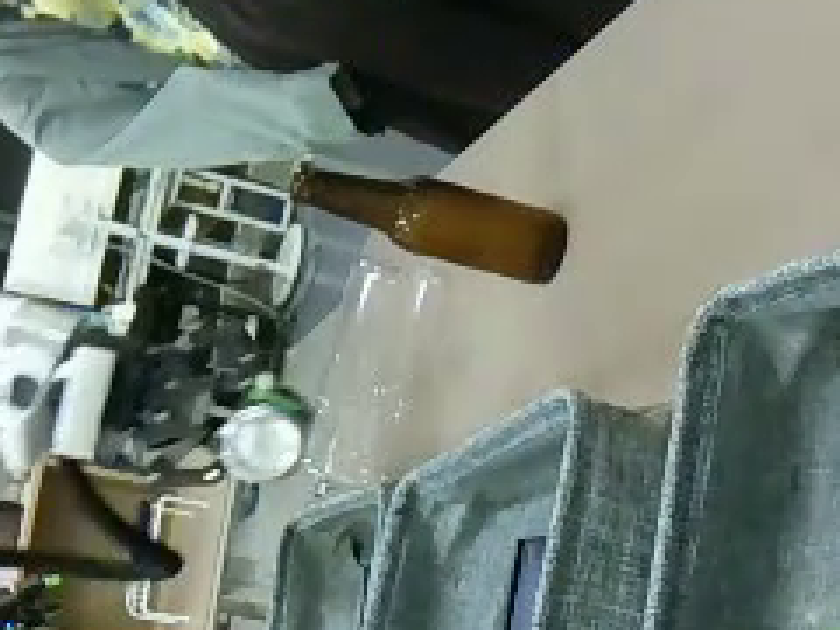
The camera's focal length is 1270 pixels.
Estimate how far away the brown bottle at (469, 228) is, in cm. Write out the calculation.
True span ≈ 19.2 cm
Opposite edges: (297, 182), (564, 254)
Apparent span = √((564 - 297)² + (254 - 182)²) = 277 px
Depth = focal length · true span / apparent span = 1270 · 19.2 / 277 = 88.0 cm
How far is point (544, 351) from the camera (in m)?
0.879
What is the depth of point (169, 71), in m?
1.653
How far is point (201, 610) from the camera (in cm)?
244.1
